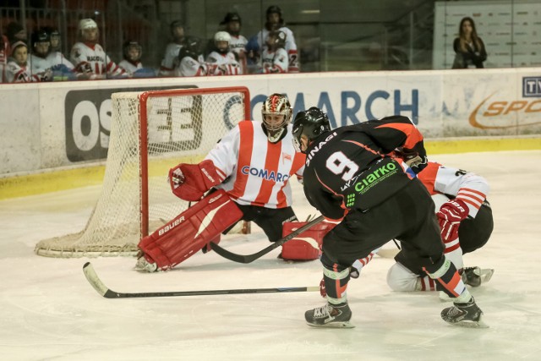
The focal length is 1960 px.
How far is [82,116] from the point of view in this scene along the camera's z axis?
47.4 feet

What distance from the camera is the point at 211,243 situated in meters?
9.65

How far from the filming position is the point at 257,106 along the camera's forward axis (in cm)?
1653

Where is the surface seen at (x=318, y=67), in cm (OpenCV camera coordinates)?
(45, -106, 1837)

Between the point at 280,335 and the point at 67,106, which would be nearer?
the point at 280,335

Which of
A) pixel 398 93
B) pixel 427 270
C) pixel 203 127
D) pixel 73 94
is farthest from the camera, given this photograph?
pixel 398 93

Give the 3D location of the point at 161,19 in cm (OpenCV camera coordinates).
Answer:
(-93, -137, 1669)

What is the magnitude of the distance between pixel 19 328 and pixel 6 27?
7.21 metres

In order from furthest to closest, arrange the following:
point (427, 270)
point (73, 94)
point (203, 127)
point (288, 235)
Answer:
1. point (73, 94)
2. point (203, 127)
3. point (288, 235)
4. point (427, 270)

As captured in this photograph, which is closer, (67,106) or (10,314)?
(10,314)

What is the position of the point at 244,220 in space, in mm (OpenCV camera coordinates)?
(-132, 203, 10016)

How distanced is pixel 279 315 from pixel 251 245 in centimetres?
295

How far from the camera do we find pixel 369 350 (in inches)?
264

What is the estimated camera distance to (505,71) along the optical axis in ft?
60.2

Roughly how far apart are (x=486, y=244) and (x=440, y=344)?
11.4ft

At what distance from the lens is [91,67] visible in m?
15.2

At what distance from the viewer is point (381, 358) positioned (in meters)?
6.50

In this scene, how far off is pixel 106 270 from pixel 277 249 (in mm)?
1238

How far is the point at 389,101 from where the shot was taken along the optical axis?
17.7 metres

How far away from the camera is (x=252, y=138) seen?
9.80m

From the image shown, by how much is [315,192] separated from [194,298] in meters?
1.53

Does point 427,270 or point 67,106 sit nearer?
point 427,270

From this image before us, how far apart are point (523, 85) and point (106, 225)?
8.78 m
